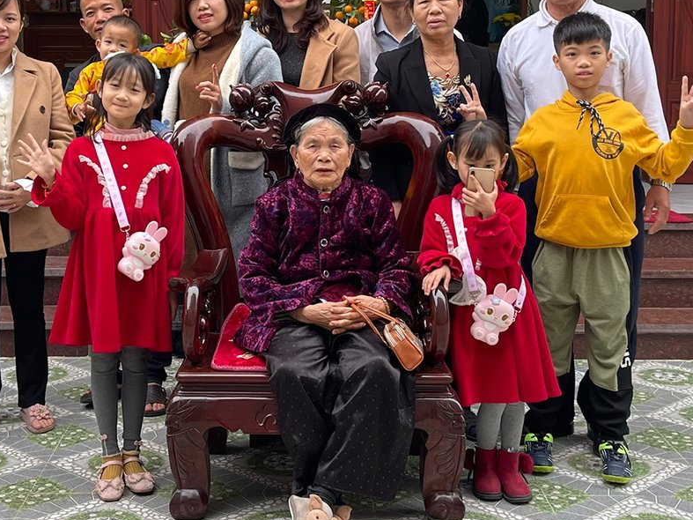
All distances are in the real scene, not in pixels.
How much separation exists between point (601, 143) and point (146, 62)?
51.0 inches

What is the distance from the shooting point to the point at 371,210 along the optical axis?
2.93 metres

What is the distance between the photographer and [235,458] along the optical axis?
10.8 feet

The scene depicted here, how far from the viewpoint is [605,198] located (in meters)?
3.06

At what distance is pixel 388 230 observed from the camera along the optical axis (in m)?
2.95

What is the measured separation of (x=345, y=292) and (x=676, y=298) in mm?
2243

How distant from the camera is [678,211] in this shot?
5.43m

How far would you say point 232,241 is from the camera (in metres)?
3.38

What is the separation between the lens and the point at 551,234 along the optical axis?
314cm

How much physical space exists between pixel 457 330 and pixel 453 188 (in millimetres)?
403

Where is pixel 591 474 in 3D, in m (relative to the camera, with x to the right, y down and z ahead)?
(0.70, 0.62, 3.22)

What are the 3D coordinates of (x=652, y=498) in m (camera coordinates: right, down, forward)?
(0.83, 0.65, 3.05)

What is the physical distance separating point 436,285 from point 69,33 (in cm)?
764

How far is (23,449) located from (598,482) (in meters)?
1.73

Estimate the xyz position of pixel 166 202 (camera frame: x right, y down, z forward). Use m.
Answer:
(-0.52, -0.17, 3.05)

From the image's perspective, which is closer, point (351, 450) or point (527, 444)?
point (351, 450)

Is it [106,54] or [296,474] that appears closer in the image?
[296,474]

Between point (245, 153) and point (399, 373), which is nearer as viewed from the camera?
point (399, 373)

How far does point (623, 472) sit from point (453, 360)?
0.62m

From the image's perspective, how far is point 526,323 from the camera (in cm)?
298

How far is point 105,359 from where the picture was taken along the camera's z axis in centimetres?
299
